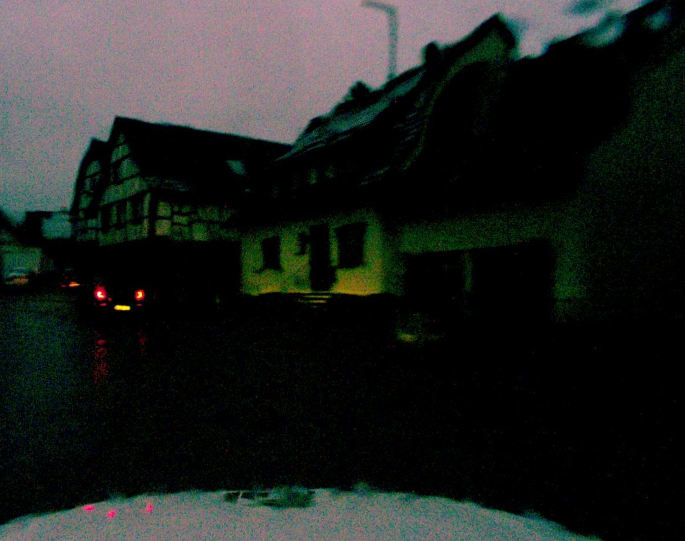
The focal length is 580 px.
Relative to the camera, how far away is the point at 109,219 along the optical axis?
96.5 ft

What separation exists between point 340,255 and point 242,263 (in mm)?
8001

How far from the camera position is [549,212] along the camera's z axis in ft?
41.8

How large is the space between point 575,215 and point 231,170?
19.9m

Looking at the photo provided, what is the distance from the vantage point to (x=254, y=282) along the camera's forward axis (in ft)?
81.3

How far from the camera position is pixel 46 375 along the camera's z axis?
340 inches

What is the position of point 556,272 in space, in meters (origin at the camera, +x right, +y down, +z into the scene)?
(4.23, 0.04, 12.58)

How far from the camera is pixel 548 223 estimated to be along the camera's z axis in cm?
1274

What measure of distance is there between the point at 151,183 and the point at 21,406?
65.2ft

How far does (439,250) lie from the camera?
15.6 meters

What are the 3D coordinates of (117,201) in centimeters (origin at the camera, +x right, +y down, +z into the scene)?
(-1149, -345, 2805)

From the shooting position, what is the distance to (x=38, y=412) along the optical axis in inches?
253

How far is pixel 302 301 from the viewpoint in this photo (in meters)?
20.3

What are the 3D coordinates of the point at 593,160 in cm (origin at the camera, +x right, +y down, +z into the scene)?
(476, -212, 1214)

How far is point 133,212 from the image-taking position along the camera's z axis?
86.9ft
